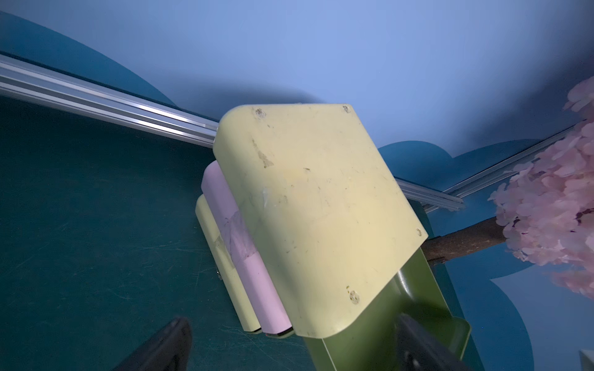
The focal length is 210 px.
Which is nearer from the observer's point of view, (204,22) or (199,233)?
(204,22)

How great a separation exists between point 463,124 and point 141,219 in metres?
0.65

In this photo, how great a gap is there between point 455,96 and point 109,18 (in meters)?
0.54

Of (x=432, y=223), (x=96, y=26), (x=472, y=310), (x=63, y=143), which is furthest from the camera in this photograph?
(x=432, y=223)

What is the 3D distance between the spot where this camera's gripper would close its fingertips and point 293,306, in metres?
0.08

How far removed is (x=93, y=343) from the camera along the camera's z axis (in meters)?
0.24

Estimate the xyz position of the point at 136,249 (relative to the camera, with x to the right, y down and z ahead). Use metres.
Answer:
(-0.222, 0.071, 0.291)

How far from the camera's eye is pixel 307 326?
0.16 metres

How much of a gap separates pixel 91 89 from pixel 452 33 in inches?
19.53

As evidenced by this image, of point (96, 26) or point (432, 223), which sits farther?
point (432, 223)

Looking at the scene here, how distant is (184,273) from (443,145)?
2.024 feet

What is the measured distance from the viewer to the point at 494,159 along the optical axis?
1.973 feet

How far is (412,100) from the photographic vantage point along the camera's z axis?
1.277 ft

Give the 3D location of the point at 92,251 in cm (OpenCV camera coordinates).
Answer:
(-26.1, 6.7, 26.8)

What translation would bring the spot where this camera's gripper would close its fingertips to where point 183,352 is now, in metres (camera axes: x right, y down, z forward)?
(-0.047, 0.011, -0.008)

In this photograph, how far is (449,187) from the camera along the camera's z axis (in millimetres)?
720

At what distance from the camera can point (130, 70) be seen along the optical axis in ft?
0.94

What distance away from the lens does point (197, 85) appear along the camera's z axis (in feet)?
1.03

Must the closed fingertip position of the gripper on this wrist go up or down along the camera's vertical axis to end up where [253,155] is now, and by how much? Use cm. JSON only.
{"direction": "up", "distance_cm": 8.1}

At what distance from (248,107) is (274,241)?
0.11 m

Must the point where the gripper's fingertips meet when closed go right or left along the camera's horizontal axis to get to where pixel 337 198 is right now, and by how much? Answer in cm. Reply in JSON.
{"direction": "right", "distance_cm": 4.0}

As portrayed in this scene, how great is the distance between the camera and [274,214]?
0.541 ft

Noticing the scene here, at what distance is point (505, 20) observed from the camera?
0.951ft

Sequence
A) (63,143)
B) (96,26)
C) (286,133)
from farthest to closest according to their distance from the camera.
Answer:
1. (63,143)
2. (96,26)
3. (286,133)

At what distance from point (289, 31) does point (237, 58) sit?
0.08 m

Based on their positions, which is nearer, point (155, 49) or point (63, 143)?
point (155, 49)

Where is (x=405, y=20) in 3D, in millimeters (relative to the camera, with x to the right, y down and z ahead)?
(148, -218, 276)
